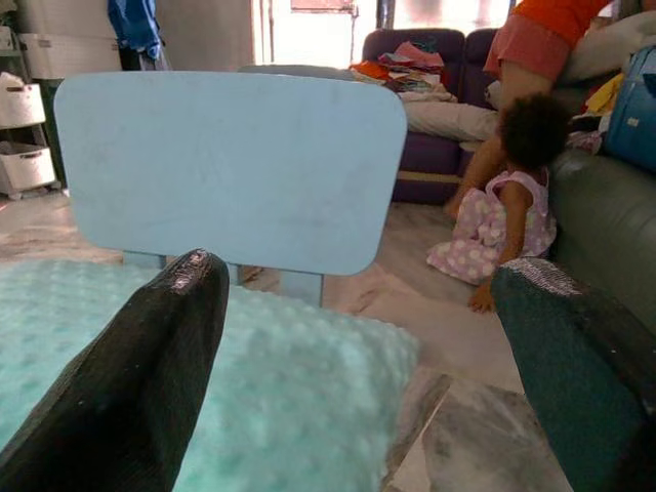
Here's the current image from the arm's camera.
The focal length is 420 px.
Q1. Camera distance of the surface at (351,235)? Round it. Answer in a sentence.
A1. In this image, the depth of the surface at (351,235) is roughly 43 cm.

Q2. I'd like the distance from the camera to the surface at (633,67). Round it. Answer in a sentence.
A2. Along the camera's viewing axis, the surface at (633,67) is 108 cm out.

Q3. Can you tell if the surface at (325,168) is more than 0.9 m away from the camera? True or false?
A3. False.

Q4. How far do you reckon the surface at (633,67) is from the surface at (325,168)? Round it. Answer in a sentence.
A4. The Euclidean distance from the surface at (633,67) to the surface at (325,168) measures 109 cm.

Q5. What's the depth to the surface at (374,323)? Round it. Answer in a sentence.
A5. Seen from the camera, the surface at (374,323) lies at a depth of 36 cm.

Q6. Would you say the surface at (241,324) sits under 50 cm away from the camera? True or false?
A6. True.

